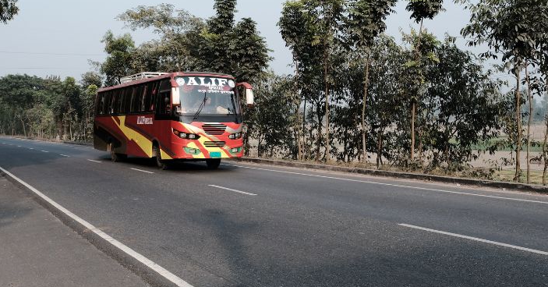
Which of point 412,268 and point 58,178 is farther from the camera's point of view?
point 58,178

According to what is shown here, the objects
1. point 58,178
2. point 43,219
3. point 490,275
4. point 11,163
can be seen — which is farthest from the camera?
point 11,163

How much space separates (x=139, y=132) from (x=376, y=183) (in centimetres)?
969

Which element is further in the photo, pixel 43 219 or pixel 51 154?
pixel 51 154

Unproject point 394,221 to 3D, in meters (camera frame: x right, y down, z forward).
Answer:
(1.93, 1.26, 8.09)

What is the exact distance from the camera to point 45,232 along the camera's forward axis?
310 inches

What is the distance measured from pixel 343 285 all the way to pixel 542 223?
470cm

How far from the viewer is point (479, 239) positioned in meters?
6.93

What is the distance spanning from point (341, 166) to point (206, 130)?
5.05 metres

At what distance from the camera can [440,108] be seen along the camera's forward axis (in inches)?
671

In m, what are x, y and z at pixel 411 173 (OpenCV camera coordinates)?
(4.15, 0.90, 15.13)

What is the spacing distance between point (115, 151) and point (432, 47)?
1352cm

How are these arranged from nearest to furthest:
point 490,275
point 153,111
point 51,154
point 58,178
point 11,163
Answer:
point 490,275, point 58,178, point 153,111, point 11,163, point 51,154

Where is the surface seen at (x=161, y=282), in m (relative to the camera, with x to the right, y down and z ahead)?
(-1.18, 1.46, 5.19)

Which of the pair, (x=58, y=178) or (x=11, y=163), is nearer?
(x=58, y=178)

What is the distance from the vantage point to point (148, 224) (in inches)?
316

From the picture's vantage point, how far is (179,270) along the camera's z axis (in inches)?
219

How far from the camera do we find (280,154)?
24.5 m

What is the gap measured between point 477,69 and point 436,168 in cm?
343

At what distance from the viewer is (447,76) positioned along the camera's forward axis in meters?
16.8

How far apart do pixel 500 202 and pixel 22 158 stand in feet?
71.8

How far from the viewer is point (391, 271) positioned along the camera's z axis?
17.8 ft

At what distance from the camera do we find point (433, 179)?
47.9 feet
